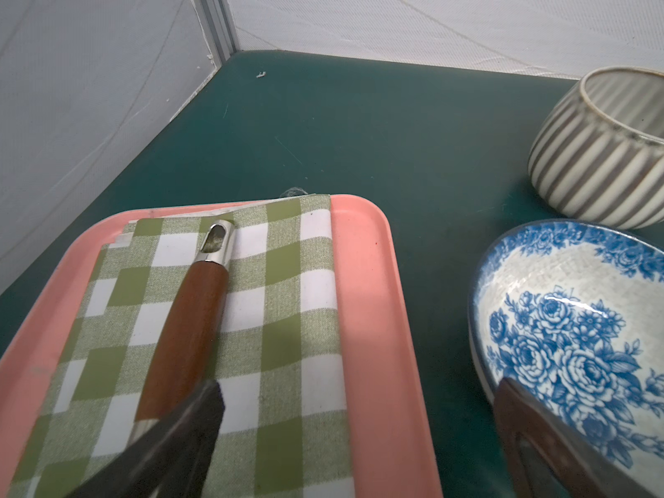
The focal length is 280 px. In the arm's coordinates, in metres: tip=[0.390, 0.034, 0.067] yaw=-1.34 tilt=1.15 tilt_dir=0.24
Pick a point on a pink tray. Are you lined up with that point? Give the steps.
Pink tray: pixel (390, 431)
Going straight down, the gripper lands at: (358, 424)
Error right in the picture ~ 0.016 m
Error up in the picture ~ -0.003 m
Picture right, in the arm's axes = (cos(yaw), sin(yaw)) = (cos(-1.34), sin(-1.34)) = (0.229, -0.973)
Picture up, in the arm's axes = (-sin(yaw), cos(yaw)) = (0.973, 0.229)
Move = error right * picture right + error up * picture up = 0.016 * (0.229, -0.973) + (-0.003) * (0.973, 0.229) = (0.001, -0.016) m
Goal = tip + move = (0.390, 0.034) + (0.001, -0.016) = (0.391, 0.018) m
Distance to move = sqrt(0.001**2 + (-0.016)**2) = 0.016 m
Lined up (within 0.02 m)? 0.016 < 0.02, so yes
